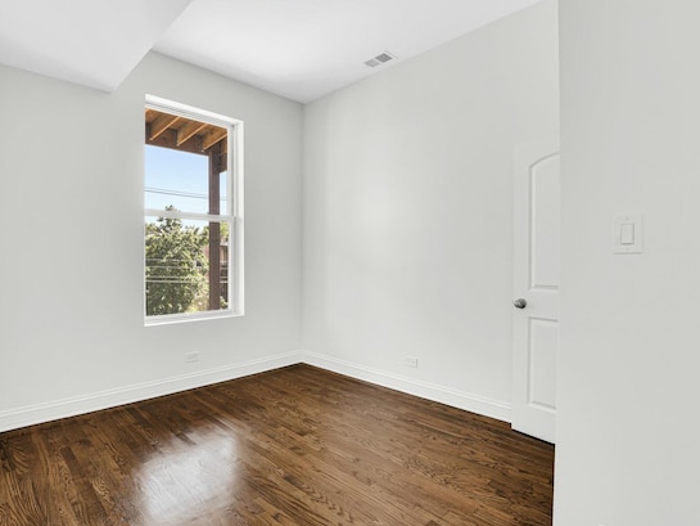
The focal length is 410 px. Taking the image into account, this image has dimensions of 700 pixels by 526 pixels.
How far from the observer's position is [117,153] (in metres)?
3.20

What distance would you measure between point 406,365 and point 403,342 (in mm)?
205

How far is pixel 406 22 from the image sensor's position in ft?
10.2

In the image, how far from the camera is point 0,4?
203cm

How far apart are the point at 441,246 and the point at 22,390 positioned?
3293 mm

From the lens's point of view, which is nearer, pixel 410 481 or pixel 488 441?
pixel 410 481

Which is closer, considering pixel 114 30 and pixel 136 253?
pixel 114 30

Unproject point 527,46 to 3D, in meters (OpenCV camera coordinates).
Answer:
(1.25, -1.53, 2.99)

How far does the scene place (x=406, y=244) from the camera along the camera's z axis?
3708 millimetres

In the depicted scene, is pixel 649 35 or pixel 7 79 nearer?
pixel 649 35

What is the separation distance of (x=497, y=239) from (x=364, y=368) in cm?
180

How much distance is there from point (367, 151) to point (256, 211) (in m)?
1.29

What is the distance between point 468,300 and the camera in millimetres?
3297

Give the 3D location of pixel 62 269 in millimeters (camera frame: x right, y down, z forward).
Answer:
(-2137, 48, 2929)

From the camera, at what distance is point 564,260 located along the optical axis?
1496mm

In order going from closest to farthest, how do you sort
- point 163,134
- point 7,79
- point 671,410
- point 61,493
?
point 671,410
point 61,493
point 7,79
point 163,134

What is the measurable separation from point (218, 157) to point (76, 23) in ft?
6.29

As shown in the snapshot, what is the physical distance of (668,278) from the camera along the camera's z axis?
129 cm

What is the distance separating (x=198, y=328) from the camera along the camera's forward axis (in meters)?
3.74

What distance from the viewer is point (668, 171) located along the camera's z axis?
1.29 m

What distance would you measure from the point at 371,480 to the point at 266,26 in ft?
10.5

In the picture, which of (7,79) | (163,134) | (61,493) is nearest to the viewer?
(61,493)

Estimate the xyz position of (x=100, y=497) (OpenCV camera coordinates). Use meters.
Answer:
(-1.25, 1.17, 1.98)
